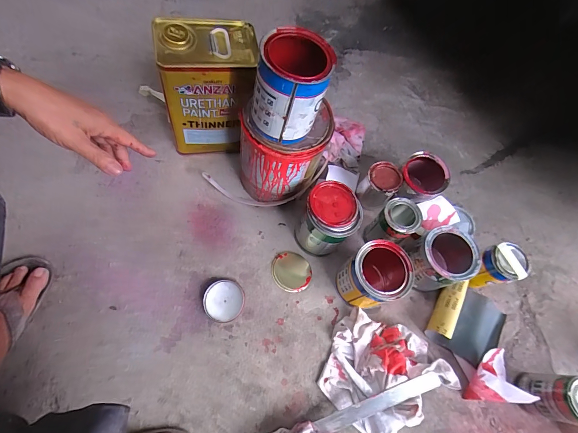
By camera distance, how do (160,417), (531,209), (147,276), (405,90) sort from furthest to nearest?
(405,90) > (531,209) > (147,276) > (160,417)

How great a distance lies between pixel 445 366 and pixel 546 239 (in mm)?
413

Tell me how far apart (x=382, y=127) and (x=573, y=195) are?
51.1 centimetres

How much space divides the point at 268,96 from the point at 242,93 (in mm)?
130

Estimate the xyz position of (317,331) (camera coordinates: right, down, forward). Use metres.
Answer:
(0.055, 0.220, 0.577)

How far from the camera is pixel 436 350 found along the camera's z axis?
0.60m

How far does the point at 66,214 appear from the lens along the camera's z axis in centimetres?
60.9

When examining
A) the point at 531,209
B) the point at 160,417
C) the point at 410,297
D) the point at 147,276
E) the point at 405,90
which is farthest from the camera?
the point at 405,90

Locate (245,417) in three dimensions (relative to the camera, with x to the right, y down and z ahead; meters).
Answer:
(-0.075, 0.346, 0.520)

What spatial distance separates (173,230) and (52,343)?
0.28 m

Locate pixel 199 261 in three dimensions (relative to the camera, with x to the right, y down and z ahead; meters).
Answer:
(-0.176, 0.088, 0.595)

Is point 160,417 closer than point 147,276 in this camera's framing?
Yes

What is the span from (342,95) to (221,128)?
37.6cm

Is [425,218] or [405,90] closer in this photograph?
[425,218]

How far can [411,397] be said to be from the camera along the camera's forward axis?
49.7 centimetres

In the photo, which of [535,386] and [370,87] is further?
[370,87]

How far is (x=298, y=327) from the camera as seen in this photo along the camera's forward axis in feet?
1.87

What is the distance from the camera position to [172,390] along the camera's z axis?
52.6cm

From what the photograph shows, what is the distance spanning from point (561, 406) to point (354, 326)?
0.34 m

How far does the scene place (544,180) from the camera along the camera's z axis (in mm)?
772

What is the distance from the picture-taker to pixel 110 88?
68.7 cm

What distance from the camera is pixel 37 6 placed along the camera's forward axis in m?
0.72

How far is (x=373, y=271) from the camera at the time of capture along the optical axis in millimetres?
601
